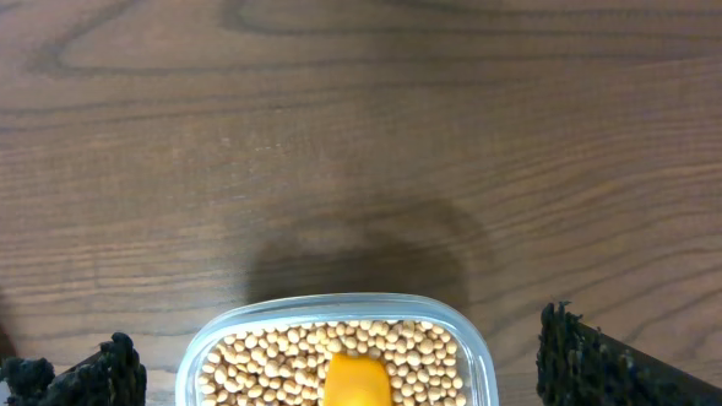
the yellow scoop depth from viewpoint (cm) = 19
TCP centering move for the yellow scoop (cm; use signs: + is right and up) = (2, -9)
